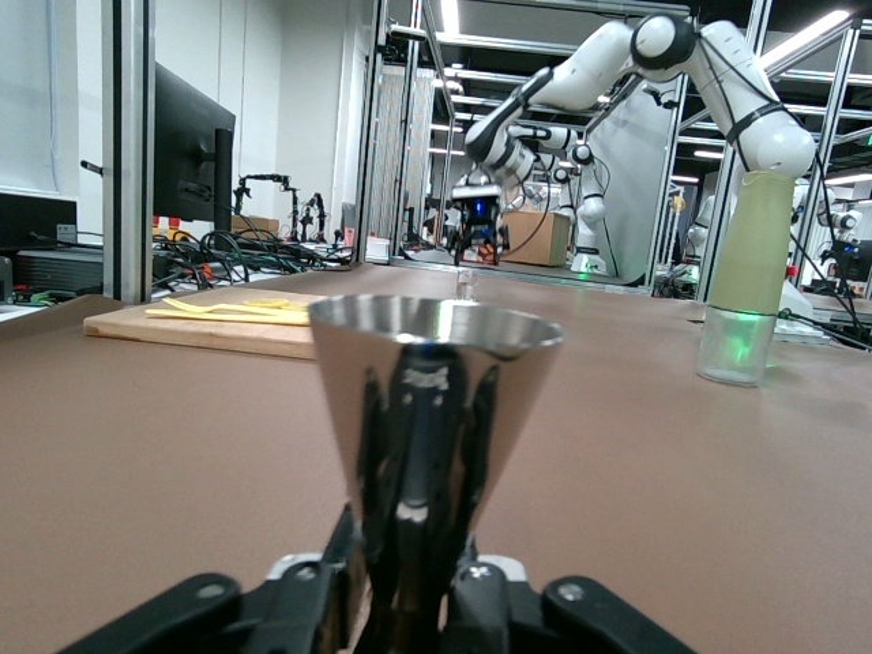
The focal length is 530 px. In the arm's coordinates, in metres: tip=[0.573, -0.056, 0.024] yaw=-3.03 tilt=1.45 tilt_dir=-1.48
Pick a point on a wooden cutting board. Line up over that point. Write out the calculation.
Wooden cutting board: pixel (289, 341)
Spot straight below the gripper: (398, 638)
Error right in the picture ~ -0.130 m
Error up in the picture ~ 0.342 m
Picture right, in the arm's axes = (cos(yaw), sin(yaw)) = (cos(-3.03), sin(-3.03)) = (-0.994, -0.111)
Picture up, in the arm's axes = (-sin(yaw), cos(yaw)) = (0.111, -0.994)
Move = error right * picture right + error up * picture up = -0.130 * (-0.994, -0.111) + 0.342 * (0.111, -0.994) = (0.167, -0.326) m
New position = tip + move = (0.573, -0.056) + (0.167, -0.326) = (0.740, -0.382) m
Distance to move = sqrt(0.167**2 + (-0.326)**2) = 0.366 m
Lined up before the move (within 0.02 m)? 0.366 >= 0.02, so no
